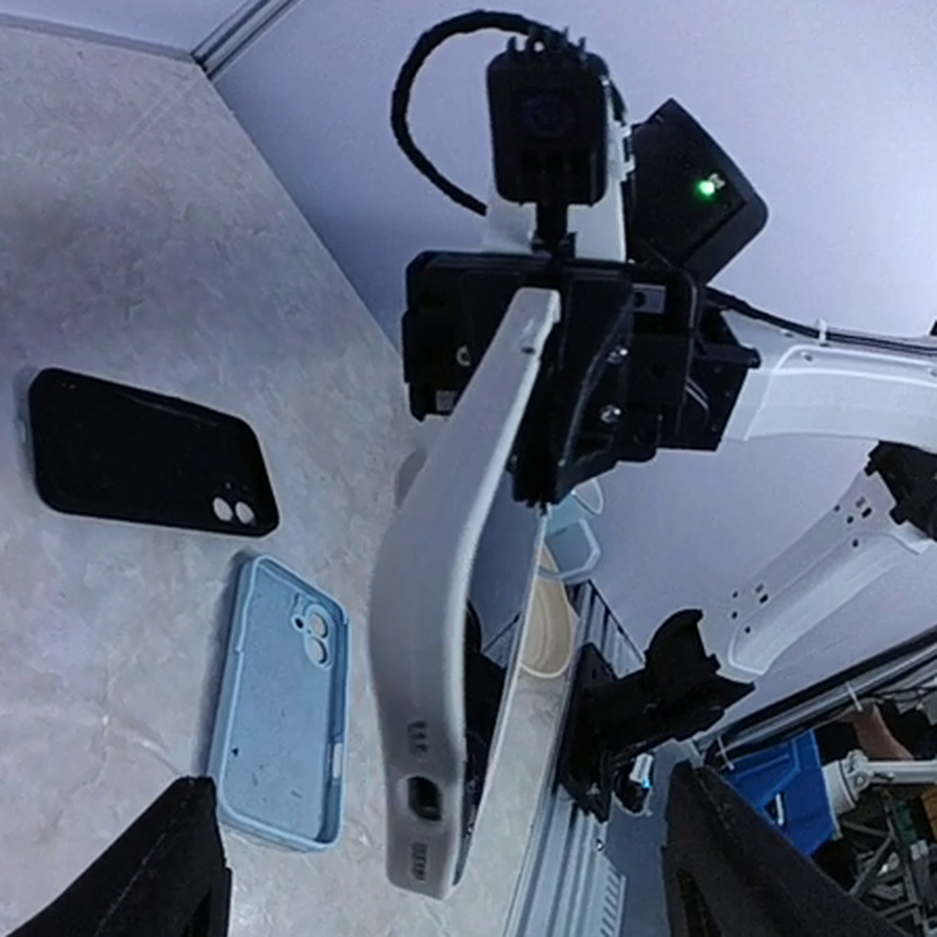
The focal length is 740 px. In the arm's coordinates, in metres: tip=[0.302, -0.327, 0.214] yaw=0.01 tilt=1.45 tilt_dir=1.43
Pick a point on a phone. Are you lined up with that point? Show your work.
Phone: at (122, 452)
Where the gripper would land, going straight down: (442, 812)
Error right in the picture ≈ -0.012 m
Error up in the picture ≈ 0.234 m
Picture right, in the arm's axes = (cos(yaw), sin(yaw)) = (cos(0.01), sin(0.01)) = (1.000, 0.010)
Picture up, in the arm's axes = (-sin(yaw), cos(yaw)) = (-0.010, 1.000)
Move = error right * picture right + error up * picture up = -0.012 * (1.000, 0.010) + 0.234 * (-0.010, 1.000) = (-0.014, 0.234) m
Target = tip + move = (0.302, -0.327) + (-0.014, 0.234) = (0.288, -0.093) m
Length of the move = sqrt((-0.014)^2 + 0.234^2) = 0.234 m
Lined up (within 0.02 m)? 0.234 >= 0.02, so no
